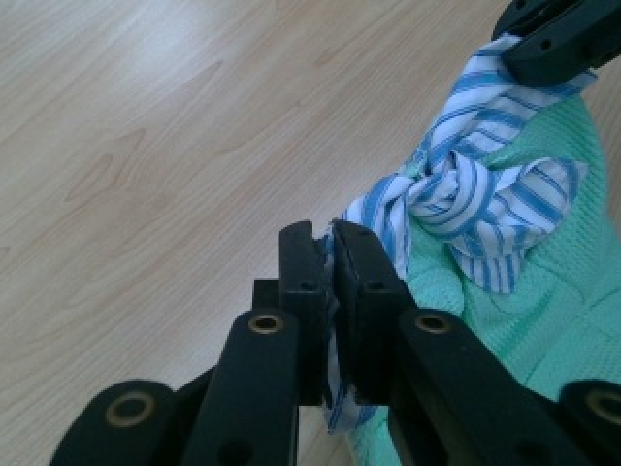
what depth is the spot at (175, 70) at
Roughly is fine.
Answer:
About 27 cm.
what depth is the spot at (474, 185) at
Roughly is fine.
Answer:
About 14 cm.
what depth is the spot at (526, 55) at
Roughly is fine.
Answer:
About 13 cm.
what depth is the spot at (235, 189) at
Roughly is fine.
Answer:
About 23 cm.
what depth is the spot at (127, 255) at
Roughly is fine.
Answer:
About 21 cm.
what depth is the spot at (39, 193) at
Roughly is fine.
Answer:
About 23 cm.
